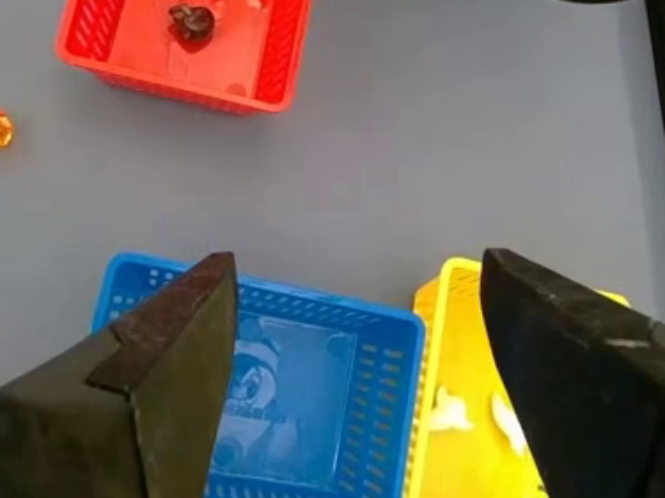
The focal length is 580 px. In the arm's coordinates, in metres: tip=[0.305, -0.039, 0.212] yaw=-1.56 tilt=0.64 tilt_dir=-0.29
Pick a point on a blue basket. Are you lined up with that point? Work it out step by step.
Blue basket: pixel (252, 348)
Spot straight below the gripper: (234, 314)
Gap right in the image ≈ 0.011 m
Gap up in the image ≈ -0.018 m
Image right, in the arm's axes = (cos(yaw), sin(yaw)) = (cos(-1.56), sin(-1.56)) = (0.011, -1.000)
Image up, in the arm's axes = (-sin(yaw), cos(yaw)) = (1.000, 0.011)
Move = gap right × image right + gap up × image up = 0.011 × (0.011, -1.000) + (-0.018) × (1.000, 0.011) = (-0.018, -0.011) m
Target = tip + move = (0.305, -0.039) + (-0.018, -0.011) = (0.287, -0.050) m
Distance to move = √((-0.018)² + (-0.011)²) = 0.021 m
Lined up (within 0.02 m)? 0.021 ≥ 0.02, so no
